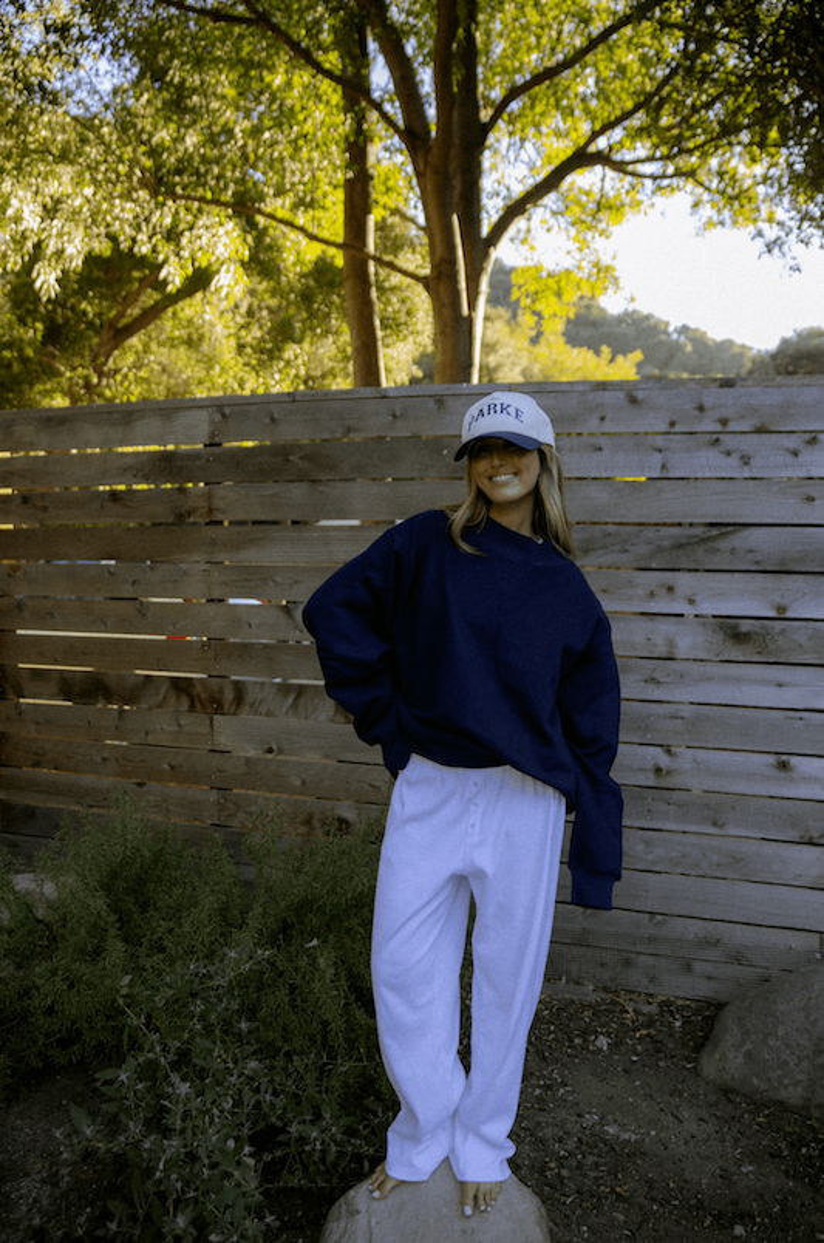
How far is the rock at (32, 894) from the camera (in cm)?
333.6
